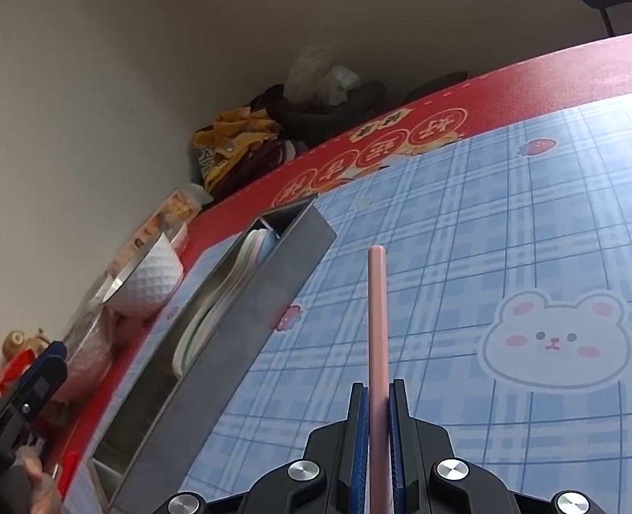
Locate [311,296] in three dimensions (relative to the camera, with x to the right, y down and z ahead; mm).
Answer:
(-3, 29, 277)

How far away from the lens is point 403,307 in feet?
0.674

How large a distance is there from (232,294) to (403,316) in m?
0.163

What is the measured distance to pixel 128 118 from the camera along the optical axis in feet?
3.197

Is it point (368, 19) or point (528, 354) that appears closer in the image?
point (528, 354)

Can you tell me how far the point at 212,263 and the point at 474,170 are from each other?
368mm

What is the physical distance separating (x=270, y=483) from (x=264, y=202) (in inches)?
20.38

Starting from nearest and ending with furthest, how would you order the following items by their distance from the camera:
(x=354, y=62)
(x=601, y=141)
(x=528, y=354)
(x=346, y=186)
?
1. (x=528, y=354)
2. (x=601, y=141)
3. (x=346, y=186)
4. (x=354, y=62)

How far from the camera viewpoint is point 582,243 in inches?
6.03

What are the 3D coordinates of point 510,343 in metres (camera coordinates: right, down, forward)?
(0.081, 0.035, 0.143)

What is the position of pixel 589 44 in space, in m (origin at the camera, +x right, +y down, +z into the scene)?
(0.316, -0.279, 0.329)

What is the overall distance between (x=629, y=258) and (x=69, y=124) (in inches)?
44.83

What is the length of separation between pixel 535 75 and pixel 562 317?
33.8 centimetres

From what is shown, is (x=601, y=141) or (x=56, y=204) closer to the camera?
(x=601, y=141)

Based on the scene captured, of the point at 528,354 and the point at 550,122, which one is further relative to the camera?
the point at 550,122

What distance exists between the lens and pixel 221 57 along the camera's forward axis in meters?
1.271

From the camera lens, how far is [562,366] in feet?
0.389

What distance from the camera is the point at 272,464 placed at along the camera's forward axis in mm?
180

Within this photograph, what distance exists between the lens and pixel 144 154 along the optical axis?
3.283ft

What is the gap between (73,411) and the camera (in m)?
0.532

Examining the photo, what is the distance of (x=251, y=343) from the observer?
10.33 inches

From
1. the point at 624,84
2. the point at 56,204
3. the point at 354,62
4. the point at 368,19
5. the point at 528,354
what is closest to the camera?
the point at 528,354

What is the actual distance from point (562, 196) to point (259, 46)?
134.7 cm
